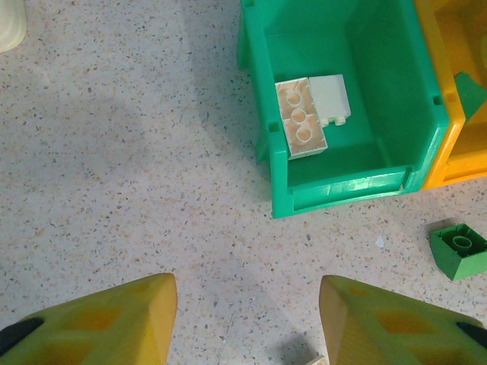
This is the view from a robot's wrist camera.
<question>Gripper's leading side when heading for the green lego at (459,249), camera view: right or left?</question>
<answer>right</answer>
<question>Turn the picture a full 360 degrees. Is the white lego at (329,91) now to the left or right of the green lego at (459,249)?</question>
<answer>left</answer>
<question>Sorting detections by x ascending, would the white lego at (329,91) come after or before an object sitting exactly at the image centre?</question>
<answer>after</answer>
